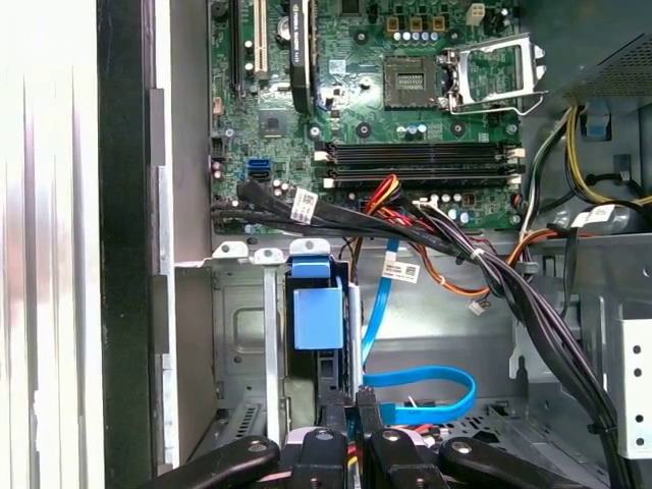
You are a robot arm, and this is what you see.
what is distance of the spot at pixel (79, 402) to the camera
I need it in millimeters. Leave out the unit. 327
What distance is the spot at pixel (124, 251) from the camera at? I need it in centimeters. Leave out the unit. 15.7
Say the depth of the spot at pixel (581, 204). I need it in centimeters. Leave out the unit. 32.5
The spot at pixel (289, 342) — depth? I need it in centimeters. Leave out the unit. 17.8
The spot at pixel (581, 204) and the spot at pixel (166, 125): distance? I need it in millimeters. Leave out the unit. 317
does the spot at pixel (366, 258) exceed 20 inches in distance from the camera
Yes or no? No.
